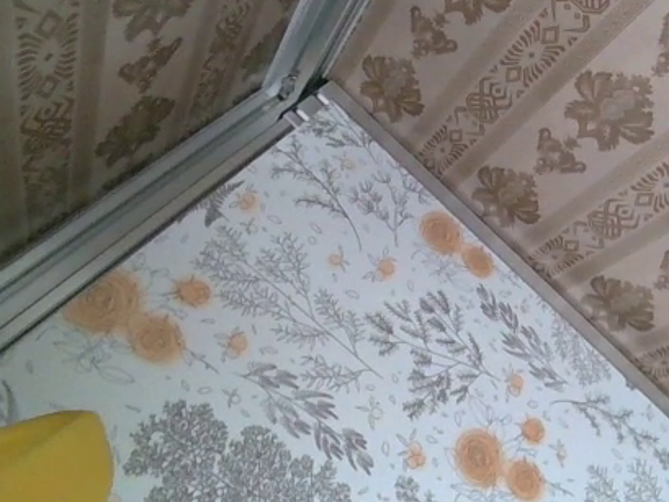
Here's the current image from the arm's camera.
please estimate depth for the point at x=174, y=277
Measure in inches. Close to 17.5 in.
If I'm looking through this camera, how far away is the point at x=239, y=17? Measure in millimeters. Close to 442 mm.
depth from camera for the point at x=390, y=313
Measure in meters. Estimated at 0.490 m.
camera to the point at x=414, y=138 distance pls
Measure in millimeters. Roughly 579 mm from the viewpoint.
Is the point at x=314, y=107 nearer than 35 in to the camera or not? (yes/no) Yes
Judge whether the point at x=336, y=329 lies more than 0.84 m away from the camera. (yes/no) No
